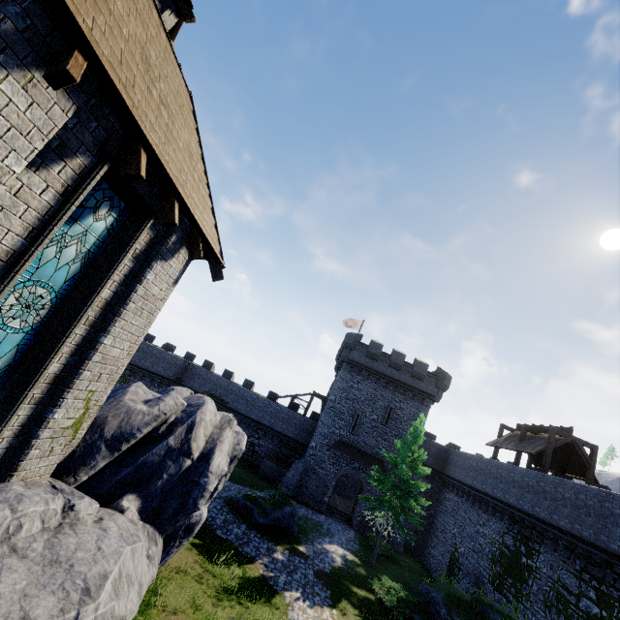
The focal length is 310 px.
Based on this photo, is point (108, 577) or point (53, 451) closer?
point (108, 577)

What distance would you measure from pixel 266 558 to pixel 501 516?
17.0m

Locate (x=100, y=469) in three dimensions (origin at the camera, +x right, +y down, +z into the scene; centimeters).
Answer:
(-504, 383, 745)

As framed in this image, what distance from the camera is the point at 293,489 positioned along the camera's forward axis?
29172mm

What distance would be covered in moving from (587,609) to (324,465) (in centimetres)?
1975

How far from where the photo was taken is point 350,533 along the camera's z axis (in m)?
26.2

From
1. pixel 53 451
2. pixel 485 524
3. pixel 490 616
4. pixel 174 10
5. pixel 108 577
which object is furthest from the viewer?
pixel 485 524

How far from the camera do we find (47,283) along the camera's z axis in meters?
4.84

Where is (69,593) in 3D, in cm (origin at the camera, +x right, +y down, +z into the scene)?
(-318, 374, 409)

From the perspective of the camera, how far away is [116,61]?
4.04 meters

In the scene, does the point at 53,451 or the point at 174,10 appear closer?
the point at 53,451

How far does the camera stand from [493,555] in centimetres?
2139

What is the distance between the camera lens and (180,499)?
7883 mm

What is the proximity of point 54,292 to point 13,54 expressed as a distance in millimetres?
3174

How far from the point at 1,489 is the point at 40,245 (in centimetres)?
397

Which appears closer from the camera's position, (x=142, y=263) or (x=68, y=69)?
(x=68, y=69)

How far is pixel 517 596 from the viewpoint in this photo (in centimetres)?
1828

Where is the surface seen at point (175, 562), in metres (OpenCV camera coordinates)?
(-5.15, 9.68, 11.89)

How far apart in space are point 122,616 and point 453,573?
29497 millimetres

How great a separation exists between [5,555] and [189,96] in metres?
9.53

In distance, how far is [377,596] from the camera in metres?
16.0

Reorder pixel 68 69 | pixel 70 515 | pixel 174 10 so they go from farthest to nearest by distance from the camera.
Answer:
pixel 174 10 > pixel 70 515 > pixel 68 69

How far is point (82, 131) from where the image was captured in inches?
167
